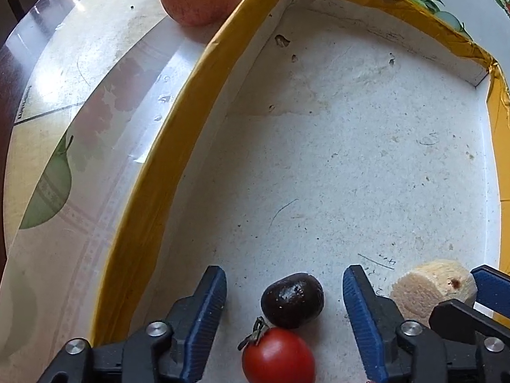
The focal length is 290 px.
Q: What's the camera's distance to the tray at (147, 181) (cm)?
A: ~9.6 centimeters
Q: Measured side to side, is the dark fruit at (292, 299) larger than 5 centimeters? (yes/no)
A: no
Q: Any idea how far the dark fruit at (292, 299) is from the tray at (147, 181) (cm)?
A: ~7.2 centimeters
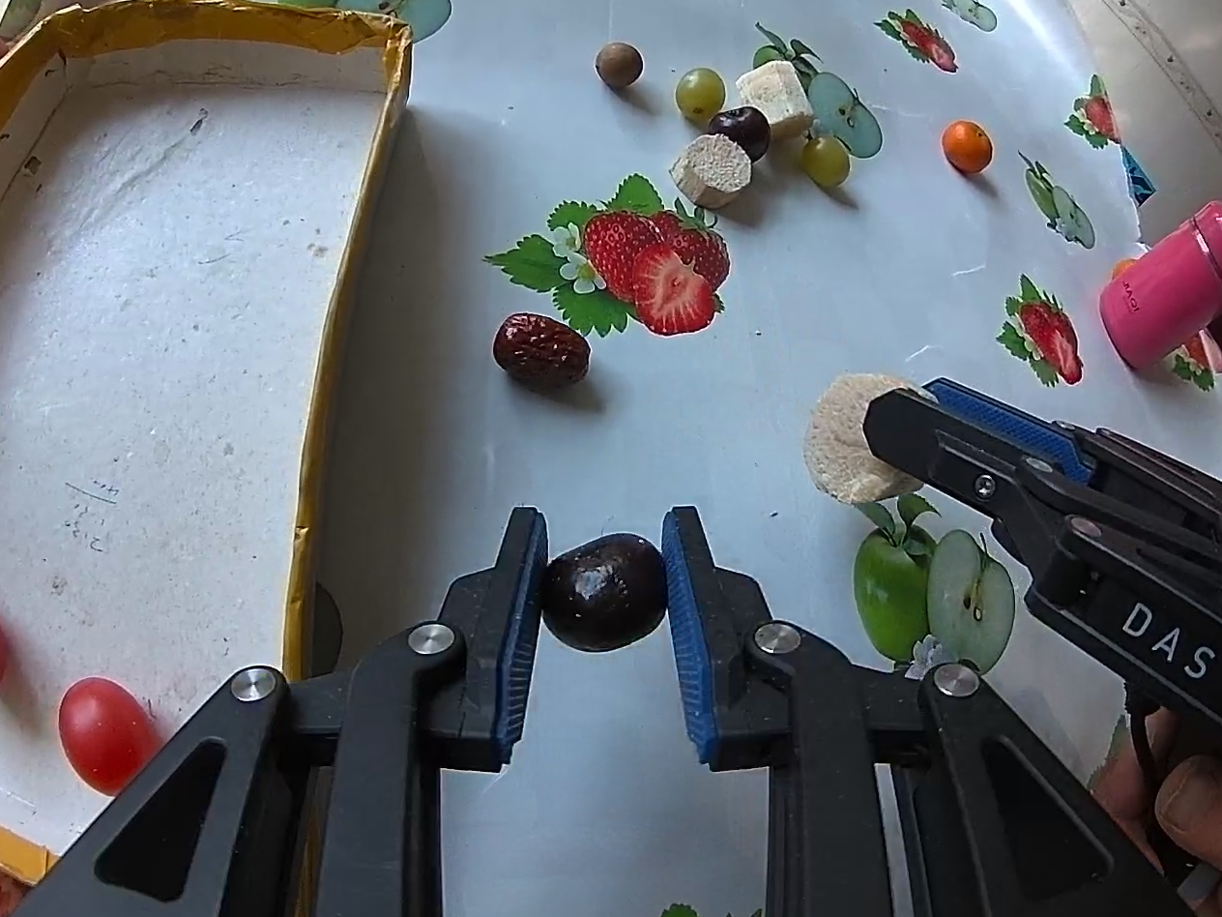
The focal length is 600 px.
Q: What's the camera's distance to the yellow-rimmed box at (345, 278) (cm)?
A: ~14.1 centimeters
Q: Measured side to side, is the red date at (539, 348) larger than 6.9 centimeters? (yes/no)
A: no
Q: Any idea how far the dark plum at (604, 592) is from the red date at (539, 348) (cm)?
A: ~8.7 centimeters
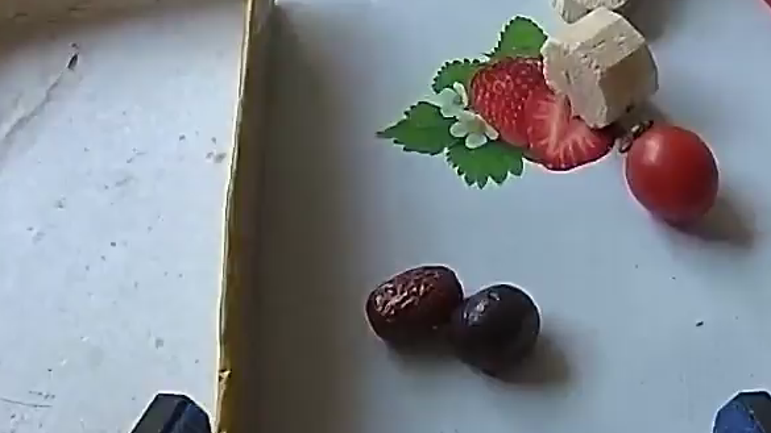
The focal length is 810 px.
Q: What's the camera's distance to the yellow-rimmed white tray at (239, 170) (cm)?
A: ~23.7 centimeters
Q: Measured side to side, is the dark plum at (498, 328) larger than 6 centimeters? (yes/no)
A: no
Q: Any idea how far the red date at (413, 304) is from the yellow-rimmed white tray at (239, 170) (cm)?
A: ~6.6 centimeters
